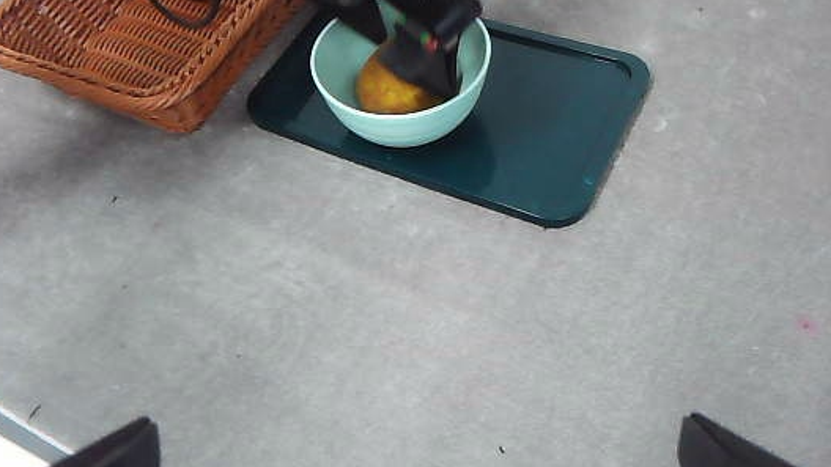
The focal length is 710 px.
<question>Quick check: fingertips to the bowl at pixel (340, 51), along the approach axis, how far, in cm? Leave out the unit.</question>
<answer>40.7</answer>
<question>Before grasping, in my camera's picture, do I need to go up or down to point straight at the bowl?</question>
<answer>up</answer>
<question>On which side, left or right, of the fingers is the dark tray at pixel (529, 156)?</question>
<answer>right</answer>
